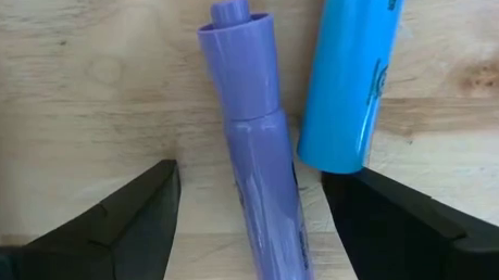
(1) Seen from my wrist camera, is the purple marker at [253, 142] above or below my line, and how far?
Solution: Up by 20mm.
